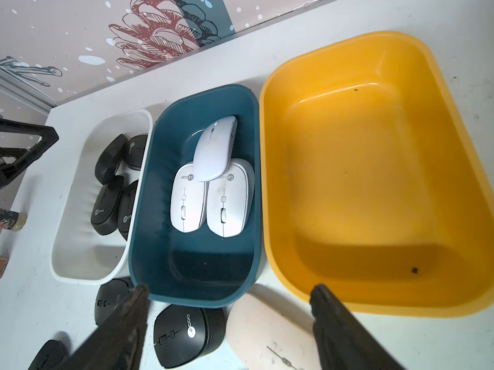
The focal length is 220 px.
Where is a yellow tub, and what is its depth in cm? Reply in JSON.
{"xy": [385, 224], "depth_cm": 22.7}
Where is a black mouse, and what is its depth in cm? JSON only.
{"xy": [188, 334], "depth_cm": 24.1}
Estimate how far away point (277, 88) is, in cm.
28.5
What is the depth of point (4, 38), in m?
0.522
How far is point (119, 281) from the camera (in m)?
0.311
